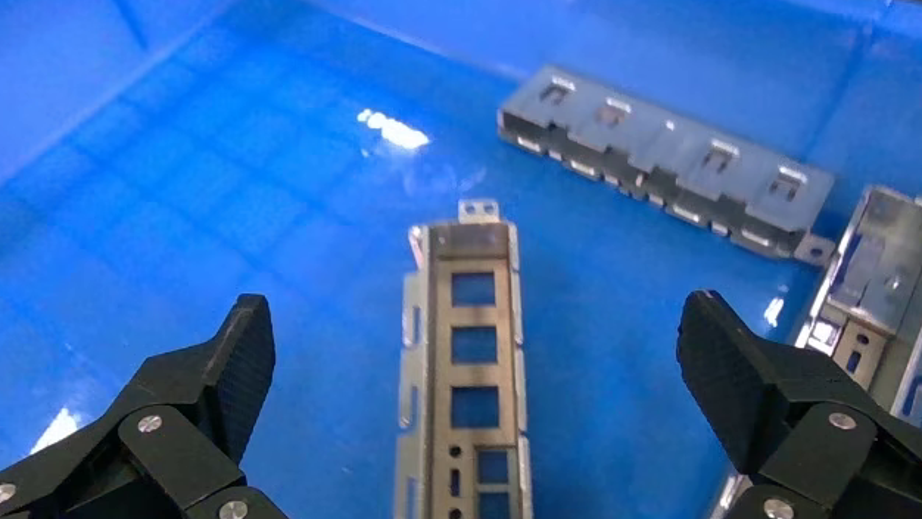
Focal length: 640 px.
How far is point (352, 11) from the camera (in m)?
0.29
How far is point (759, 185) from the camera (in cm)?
19.3
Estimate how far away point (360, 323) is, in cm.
20.5
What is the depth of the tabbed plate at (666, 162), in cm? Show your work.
Real span ≈ 3.0 cm
Opposite edges: (654, 204), (689, 117)
Span in the image = sqrt((689 - 654)^2 + (204 - 117)^2) = 94 px
Distance from the camera = focal length * real span / span in the image = 640 * 3.0 / 94 = 20.4 cm
